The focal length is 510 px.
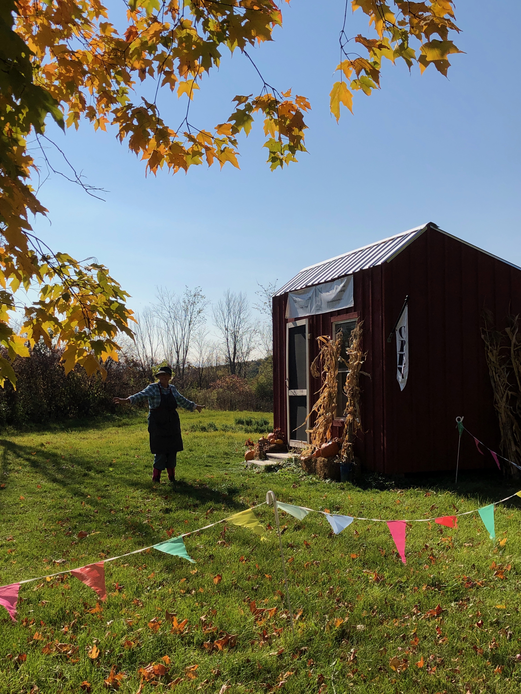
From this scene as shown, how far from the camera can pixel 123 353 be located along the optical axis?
19.8 metres

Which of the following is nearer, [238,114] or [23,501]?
[238,114]

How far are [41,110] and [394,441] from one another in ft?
22.2

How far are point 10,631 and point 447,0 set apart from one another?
4581mm

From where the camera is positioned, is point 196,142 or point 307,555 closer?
point 196,142

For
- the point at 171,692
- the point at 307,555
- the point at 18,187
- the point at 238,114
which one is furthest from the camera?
the point at 307,555

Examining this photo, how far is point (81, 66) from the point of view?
11.8 ft

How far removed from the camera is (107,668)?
294 centimetres

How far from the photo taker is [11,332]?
260cm

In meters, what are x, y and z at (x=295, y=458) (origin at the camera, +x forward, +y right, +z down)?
(9.44, 0.64, 2.04)

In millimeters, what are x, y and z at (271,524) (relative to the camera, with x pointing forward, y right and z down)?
(5504, 115, 1903)

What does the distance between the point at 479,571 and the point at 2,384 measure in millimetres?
3899

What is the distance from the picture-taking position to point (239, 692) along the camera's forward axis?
8.91 feet

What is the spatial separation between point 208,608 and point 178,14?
405cm

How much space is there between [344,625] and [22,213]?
3.14m

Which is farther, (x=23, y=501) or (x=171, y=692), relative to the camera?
(x=23, y=501)

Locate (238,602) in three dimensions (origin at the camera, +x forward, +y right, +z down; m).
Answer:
(3.72, -0.16, 1.85)

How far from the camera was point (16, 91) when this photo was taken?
2.05 m

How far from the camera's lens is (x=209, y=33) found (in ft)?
10.1

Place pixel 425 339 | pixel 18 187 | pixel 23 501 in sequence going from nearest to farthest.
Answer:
pixel 18 187 → pixel 23 501 → pixel 425 339

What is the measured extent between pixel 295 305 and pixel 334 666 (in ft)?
25.1

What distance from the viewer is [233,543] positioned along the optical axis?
497cm

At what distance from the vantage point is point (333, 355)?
8.58 meters
